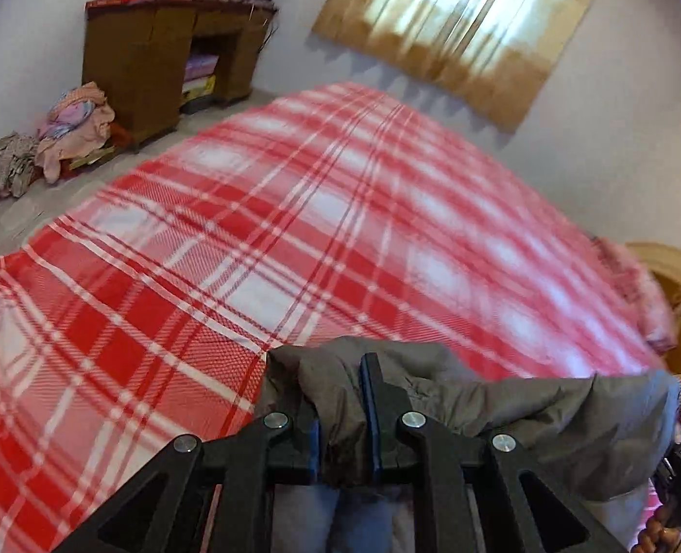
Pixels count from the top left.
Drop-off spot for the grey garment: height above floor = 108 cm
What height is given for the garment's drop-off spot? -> The given height is 108 cm above the floor.
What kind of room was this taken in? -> It looks like a bedroom.
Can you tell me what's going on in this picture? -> A black gripper is holding a piece of grey fabric in front of a bed with a red and white plaid cover, with a wooden desk and a curtained window behind.
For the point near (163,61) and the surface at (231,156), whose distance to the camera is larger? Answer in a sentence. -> As for the point near (163,61) and the surface at (231,156), the farther away is the point near (163,61).
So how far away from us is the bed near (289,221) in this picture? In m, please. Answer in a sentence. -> From the lens, the bed near (289,221) is about 0.289 m away.
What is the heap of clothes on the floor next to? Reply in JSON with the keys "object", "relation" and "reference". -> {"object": "heap of clothes", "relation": "next to", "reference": "brown wooden desk"}
